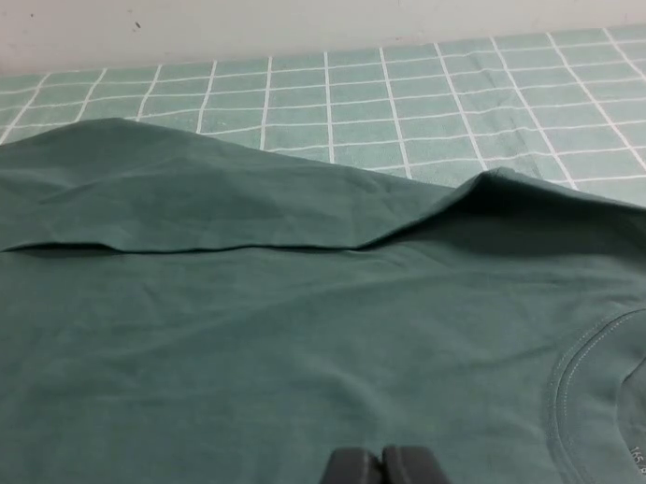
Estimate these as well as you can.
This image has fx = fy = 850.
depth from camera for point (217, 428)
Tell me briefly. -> In camera coordinates, point (217, 428) has a depth of 35.0 cm.
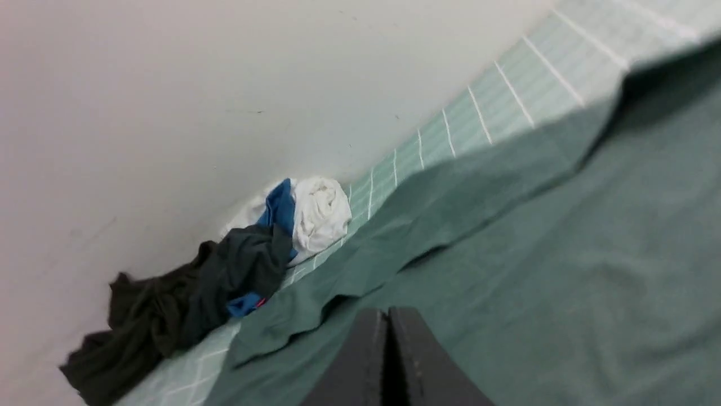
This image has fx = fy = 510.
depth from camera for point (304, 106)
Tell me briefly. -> In camera coordinates, point (304, 106) has a depth of 78.1 cm.
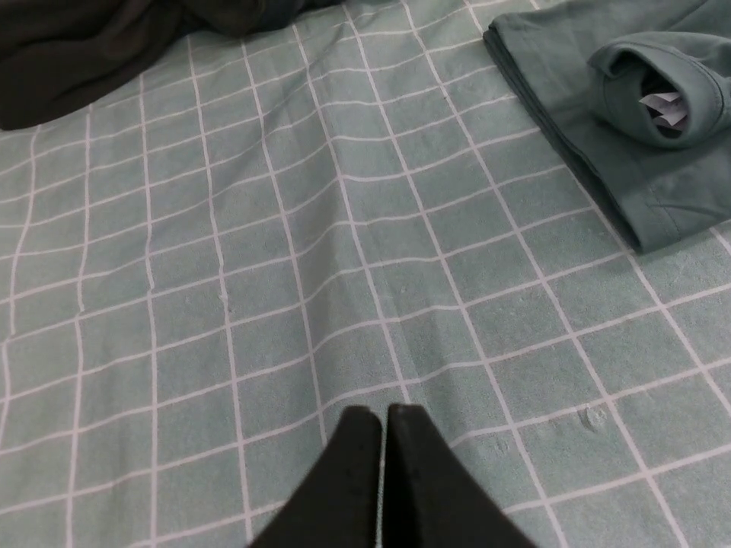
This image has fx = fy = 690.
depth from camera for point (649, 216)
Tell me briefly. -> In camera coordinates, point (649, 216) has a depth of 37.6 cm.
